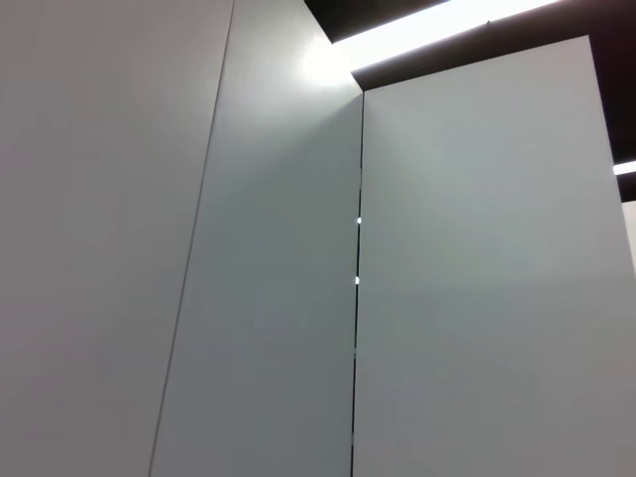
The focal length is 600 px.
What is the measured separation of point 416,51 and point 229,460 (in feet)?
10.113

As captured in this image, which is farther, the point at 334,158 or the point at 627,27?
the point at 627,27

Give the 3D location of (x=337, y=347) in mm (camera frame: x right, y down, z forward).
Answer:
(41, 171, 970)

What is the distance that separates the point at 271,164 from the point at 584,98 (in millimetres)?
544

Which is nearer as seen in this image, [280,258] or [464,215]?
[280,258]

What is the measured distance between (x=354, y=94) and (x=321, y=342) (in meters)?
0.563

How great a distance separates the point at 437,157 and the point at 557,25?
83.63 inches

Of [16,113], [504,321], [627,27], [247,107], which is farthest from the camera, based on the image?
[627,27]

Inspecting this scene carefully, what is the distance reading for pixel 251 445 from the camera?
705 mm

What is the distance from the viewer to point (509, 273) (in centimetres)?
94.3

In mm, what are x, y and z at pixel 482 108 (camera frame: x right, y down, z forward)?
(313, -243, 1116)

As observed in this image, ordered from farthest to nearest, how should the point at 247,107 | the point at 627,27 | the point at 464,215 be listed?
the point at 627,27, the point at 464,215, the point at 247,107

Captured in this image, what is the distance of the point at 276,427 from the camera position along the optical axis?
76.1cm

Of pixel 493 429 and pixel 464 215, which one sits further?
pixel 464 215

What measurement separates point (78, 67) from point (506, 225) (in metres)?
0.692

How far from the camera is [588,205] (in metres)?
0.925

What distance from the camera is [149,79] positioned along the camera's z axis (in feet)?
2.093

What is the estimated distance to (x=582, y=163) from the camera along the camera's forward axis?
960mm

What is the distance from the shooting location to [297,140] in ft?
3.133

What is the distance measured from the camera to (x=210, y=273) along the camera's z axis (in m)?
0.687

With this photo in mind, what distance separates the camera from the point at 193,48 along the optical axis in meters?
0.721

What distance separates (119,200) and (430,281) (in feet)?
1.943

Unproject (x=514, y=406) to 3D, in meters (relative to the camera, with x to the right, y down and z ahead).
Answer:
(0.281, 0.231, 0.848)
